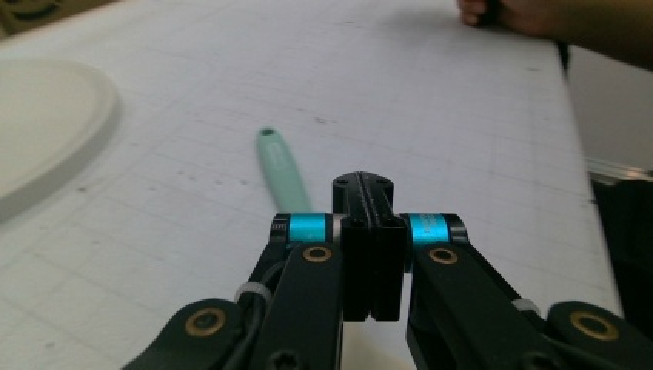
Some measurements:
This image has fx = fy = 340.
Q: How far back is the handle near <279, 164> relative to point <396, 265>, as seen by the camera in inches? Reply in plain English.
A: From the viewpoint, the handle near <279, 164> is farther than point <396, 265> by approximately 4.4in.
Q: 8.3in — is point <60, 312> closer than that to the camera?
A: yes
Q: Give me the depth of point <91, 204>. [inches] Reply in plain English.
A: From the lens, point <91, 204> is about 6.9in away.
